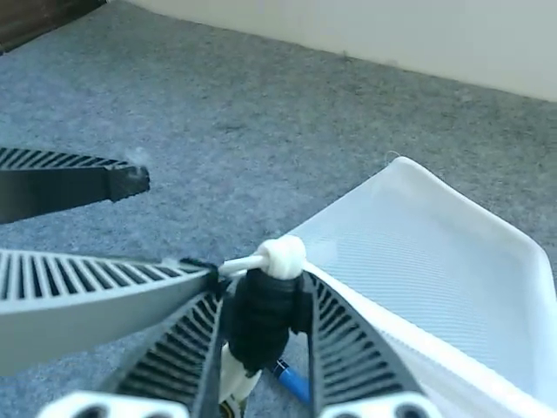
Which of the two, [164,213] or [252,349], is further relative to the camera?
[164,213]

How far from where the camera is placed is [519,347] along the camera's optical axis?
24.3 centimetres

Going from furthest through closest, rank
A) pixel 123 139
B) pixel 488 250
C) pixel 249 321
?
pixel 123 139 > pixel 488 250 > pixel 249 321

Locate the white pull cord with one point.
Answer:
(280, 256)

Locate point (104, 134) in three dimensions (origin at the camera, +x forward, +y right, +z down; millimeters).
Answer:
(426, -200, -81)

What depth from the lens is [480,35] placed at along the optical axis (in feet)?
1.342

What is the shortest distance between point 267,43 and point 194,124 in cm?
19.4

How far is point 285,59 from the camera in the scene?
50.9 cm

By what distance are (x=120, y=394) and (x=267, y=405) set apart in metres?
0.178

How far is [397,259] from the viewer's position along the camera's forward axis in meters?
0.293

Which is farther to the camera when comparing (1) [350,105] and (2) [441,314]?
(1) [350,105]

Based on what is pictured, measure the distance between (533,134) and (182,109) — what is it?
0.366 metres

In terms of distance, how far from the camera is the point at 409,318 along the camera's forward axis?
0.261 m

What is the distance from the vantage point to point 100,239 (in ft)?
1.073

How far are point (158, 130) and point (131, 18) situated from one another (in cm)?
32.6

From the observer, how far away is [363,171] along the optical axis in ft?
1.178

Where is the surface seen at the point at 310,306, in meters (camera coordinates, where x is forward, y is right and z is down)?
(0.115, 0.006, 0.028)

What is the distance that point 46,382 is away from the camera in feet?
0.819
